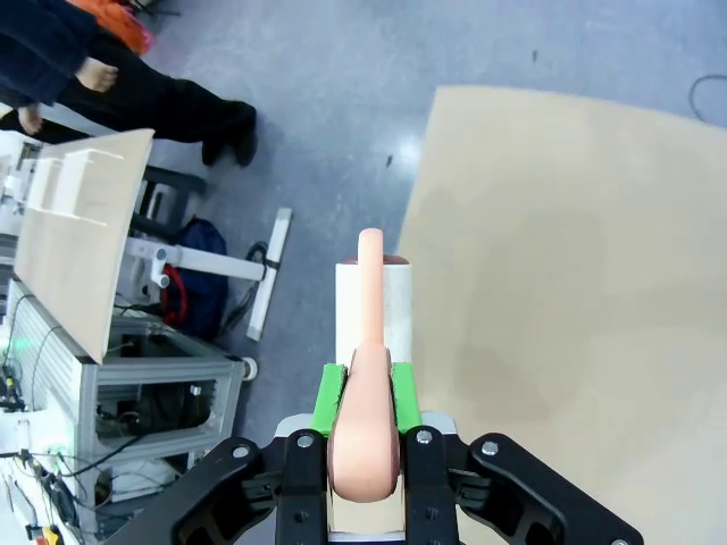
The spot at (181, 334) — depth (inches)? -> It's roughly 62.8 in from the lens.
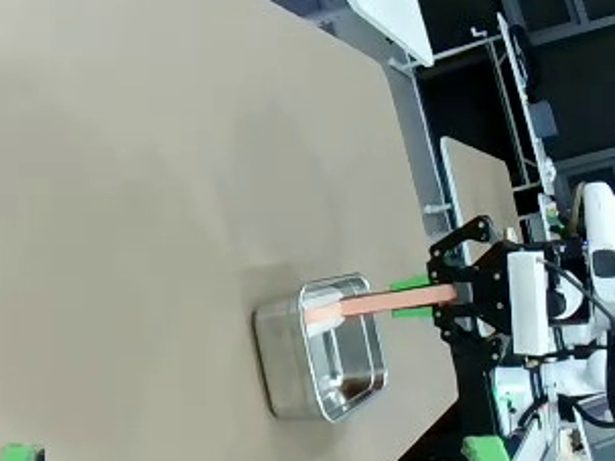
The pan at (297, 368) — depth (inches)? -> It's roughly 24.6 in from the lens.
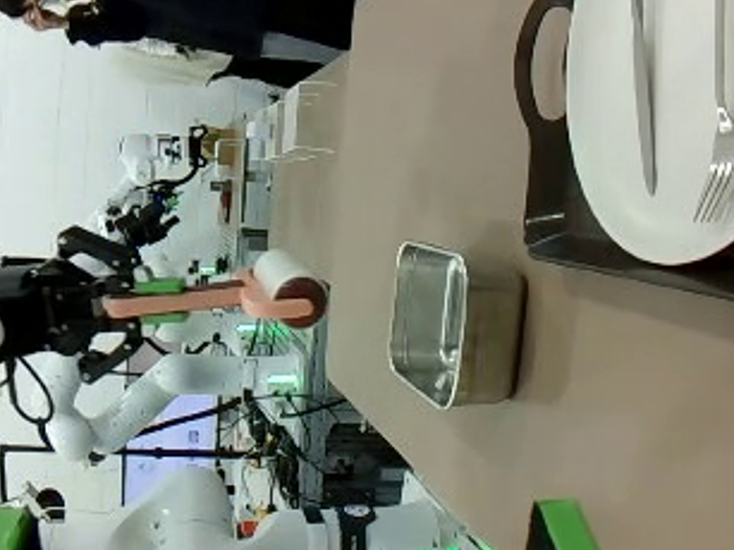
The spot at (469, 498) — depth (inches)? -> It's roughly 29.9 in from the lens.
